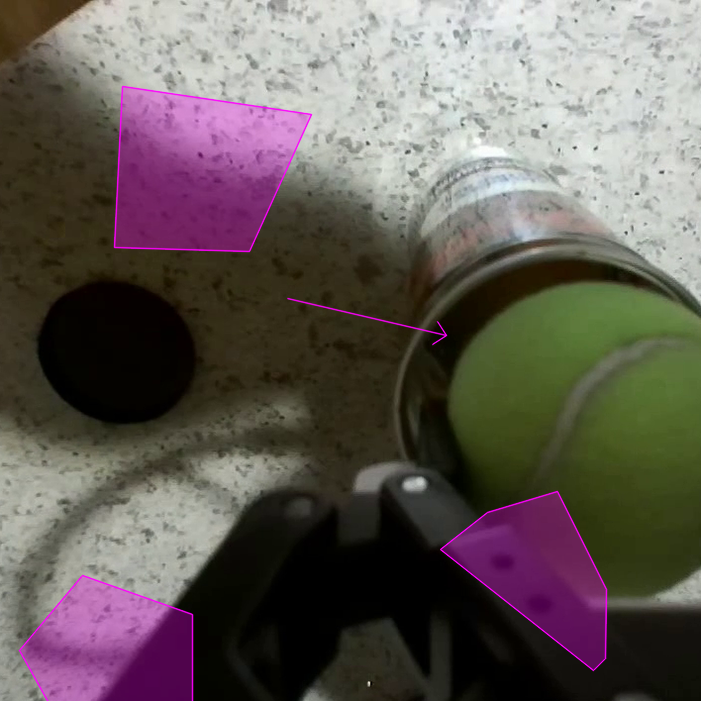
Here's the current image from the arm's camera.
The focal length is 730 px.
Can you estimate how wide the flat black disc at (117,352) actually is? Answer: approximately 7.9 cm
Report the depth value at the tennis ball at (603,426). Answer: approximately 13.4 cm
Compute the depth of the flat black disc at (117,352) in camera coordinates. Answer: approximately 37.8 cm
